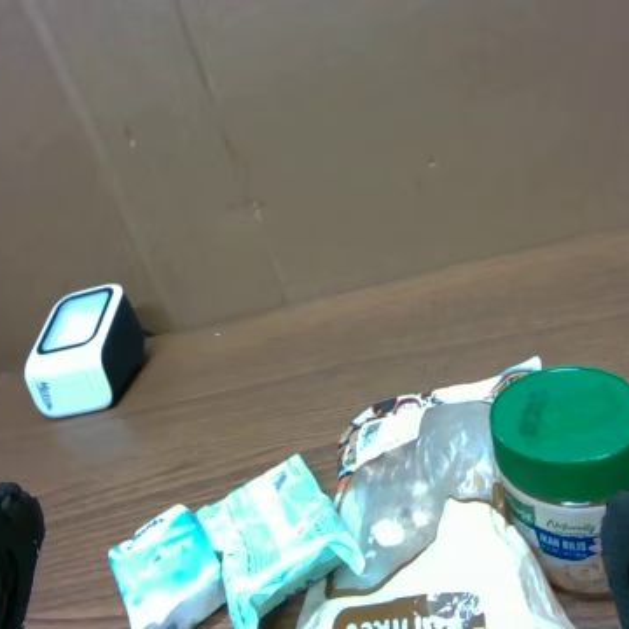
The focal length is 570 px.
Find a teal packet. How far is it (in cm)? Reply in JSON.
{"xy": [276, 530], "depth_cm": 31.6}
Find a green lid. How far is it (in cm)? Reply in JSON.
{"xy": [572, 437], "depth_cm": 23.1}
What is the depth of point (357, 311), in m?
0.587
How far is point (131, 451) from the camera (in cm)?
47.6
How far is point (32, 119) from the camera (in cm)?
59.2
